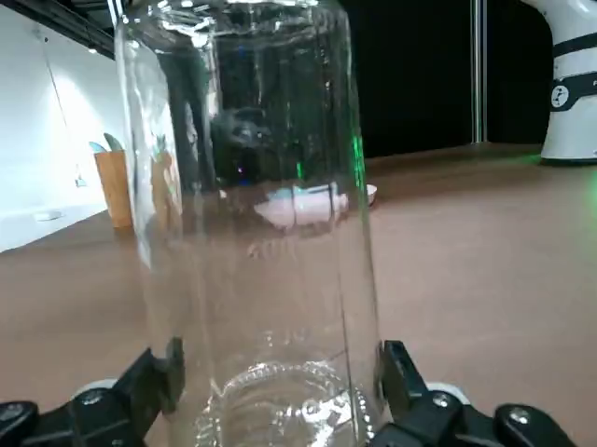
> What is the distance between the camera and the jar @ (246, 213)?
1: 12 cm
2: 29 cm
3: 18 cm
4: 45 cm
1
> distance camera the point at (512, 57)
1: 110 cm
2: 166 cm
1
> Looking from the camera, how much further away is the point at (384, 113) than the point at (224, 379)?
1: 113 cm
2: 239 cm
1
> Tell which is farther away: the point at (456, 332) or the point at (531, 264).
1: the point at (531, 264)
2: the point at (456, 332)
1
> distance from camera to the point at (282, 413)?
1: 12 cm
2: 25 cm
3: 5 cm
1
